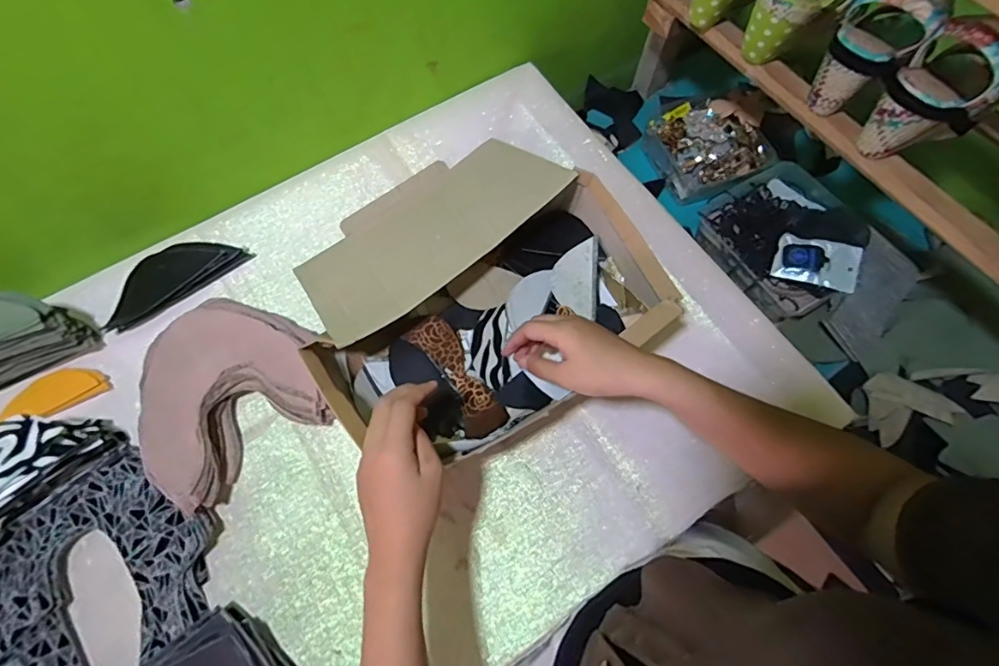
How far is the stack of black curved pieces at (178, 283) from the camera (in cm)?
60.7
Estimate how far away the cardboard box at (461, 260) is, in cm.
56.6
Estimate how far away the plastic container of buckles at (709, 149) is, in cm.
81.8
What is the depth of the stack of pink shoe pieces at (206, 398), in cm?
54.3
